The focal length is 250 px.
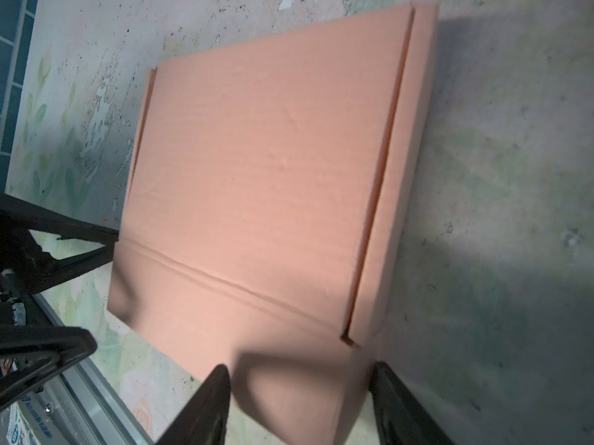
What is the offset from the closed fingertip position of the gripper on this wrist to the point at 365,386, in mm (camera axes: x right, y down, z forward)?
(27, 5, 3)

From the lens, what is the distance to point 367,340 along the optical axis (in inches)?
3.13

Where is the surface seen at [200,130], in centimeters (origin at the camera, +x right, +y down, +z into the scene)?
(-4.6, -4.1, 12.3)

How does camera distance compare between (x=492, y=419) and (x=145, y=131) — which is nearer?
(x=492, y=419)

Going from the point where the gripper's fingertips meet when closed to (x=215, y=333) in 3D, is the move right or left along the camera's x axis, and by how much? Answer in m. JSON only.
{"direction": "left", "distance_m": 0.033}

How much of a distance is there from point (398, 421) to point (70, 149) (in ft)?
1.38

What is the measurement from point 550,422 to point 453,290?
4.8 centimetres

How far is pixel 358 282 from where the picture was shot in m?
0.08

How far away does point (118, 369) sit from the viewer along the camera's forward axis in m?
0.22

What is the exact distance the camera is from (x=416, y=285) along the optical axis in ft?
0.35

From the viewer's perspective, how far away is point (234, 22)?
18.4 cm

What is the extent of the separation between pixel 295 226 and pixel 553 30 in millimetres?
117

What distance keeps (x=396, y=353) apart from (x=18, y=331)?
0.16m

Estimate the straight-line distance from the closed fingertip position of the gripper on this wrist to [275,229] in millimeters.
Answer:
52

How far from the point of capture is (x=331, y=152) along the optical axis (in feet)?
0.29

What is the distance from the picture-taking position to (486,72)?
0.343 feet

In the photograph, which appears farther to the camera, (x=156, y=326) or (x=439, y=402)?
(x=156, y=326)

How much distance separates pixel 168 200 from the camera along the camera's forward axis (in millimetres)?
129

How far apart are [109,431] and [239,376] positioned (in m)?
0.23

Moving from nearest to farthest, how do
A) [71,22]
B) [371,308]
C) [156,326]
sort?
[371,308], [156,326], [71,22]

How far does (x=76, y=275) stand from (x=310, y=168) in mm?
195

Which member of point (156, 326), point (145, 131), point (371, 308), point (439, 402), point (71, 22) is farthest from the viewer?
point (71, 22)

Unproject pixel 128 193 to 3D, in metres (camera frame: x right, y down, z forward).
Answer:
(-0.099, -0.016, 0.149)

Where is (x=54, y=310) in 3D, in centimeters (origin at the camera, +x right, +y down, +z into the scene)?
(-29.3, 10.0, 30.1)

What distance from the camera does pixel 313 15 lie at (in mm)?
151

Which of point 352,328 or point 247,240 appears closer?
point 352,328

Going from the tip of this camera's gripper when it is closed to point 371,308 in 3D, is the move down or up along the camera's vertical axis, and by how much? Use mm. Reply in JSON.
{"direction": "up", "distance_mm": 29}
